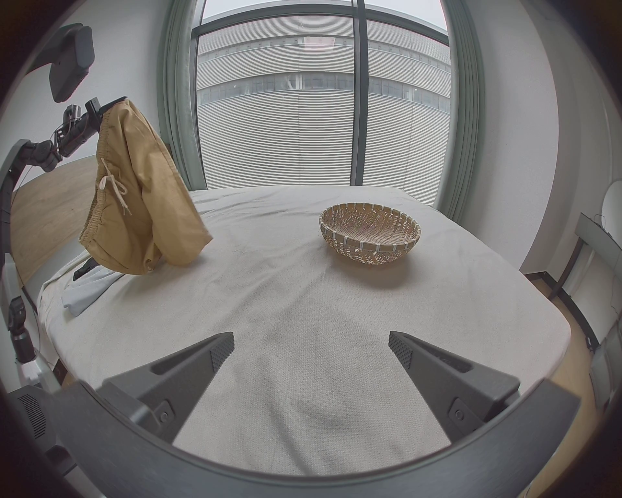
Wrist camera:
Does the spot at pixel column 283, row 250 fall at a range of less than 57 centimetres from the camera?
Yes
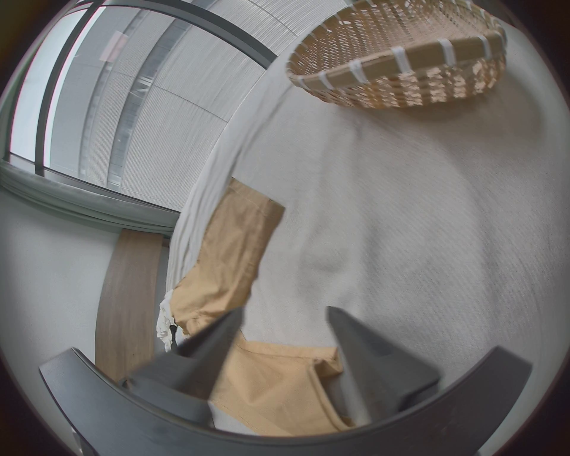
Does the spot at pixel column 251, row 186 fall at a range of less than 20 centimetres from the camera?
No
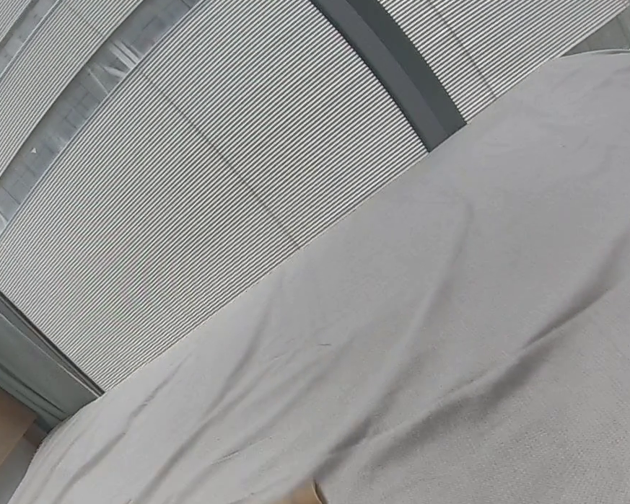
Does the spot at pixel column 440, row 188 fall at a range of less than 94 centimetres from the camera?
Yes
